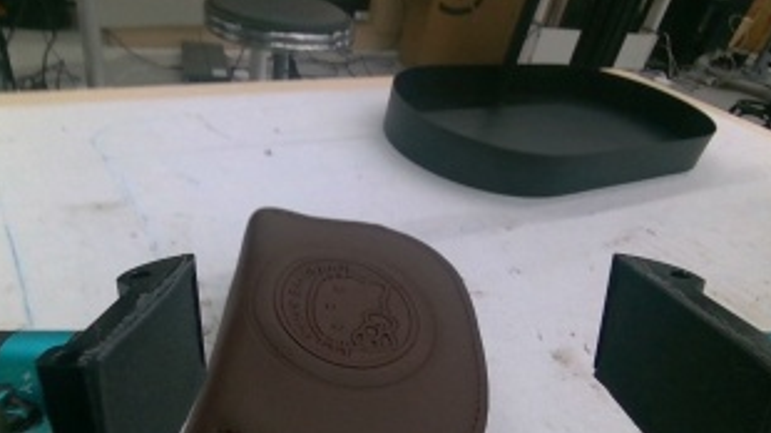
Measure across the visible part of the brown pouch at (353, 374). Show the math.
Physical size ≈ 8.3 cm
Edge pixels: (220, 334), (486, 414)
Size in the image = sqrt((486 - 220)^2 + (414 - 334)^2) = 278 px
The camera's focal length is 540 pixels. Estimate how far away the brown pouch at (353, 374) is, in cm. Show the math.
Distance = focal length * physical size / size in the image = 540 * 8.3 / 278 = 16.1 cm
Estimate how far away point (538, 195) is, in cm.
34.1
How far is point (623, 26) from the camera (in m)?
1.403
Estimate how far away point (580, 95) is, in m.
0.517
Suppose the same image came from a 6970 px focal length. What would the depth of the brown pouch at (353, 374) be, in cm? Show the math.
Distance = focal length * physical size / size in the image = 6970 * 8.3 / 278 = 208.1 cm
